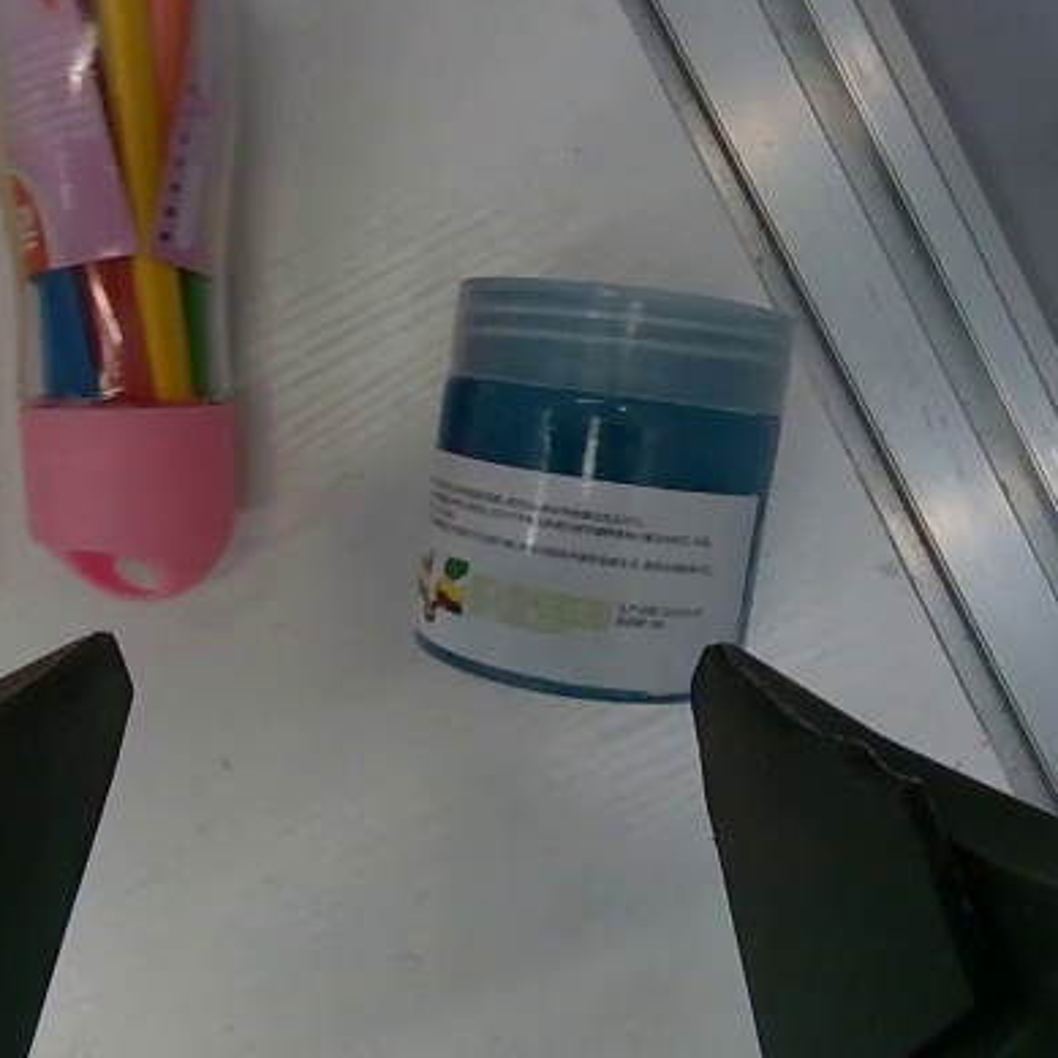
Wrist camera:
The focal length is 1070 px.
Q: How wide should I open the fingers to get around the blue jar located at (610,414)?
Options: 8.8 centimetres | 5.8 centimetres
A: 5.8 centimetres
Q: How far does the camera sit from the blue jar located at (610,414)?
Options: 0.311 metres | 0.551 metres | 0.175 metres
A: 0.175 metres
